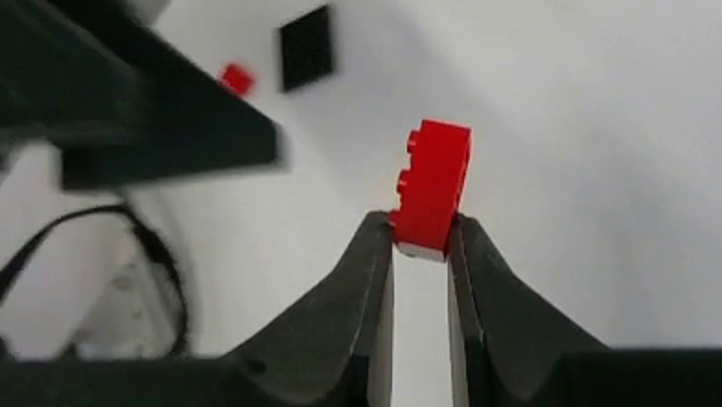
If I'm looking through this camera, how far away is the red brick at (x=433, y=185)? 13.4 cm
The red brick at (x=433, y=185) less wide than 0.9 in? yep
